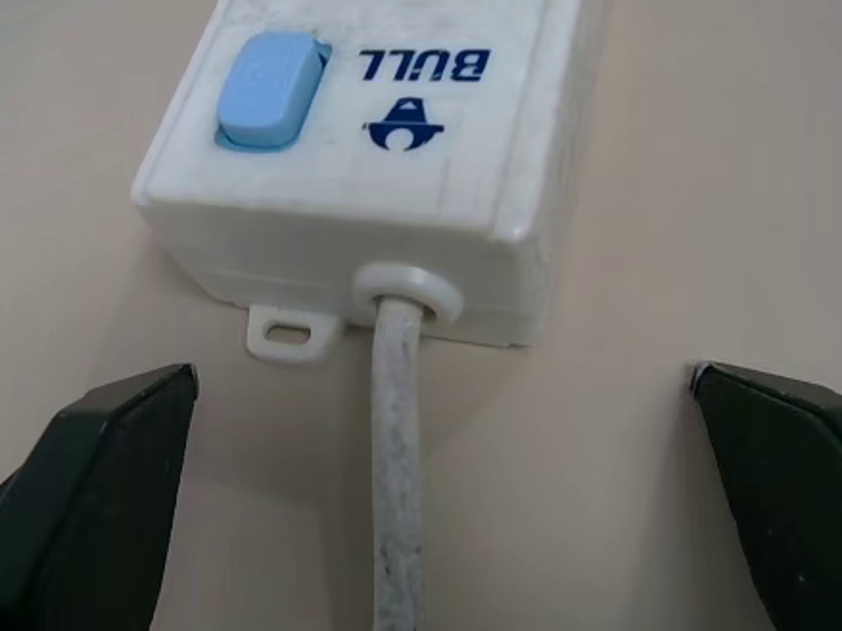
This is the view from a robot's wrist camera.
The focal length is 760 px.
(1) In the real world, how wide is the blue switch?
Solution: Looks like 1.1 cm.
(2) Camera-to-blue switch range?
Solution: Roughly 9.6 cm.
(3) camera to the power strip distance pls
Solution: Looks like 9.2 cm.
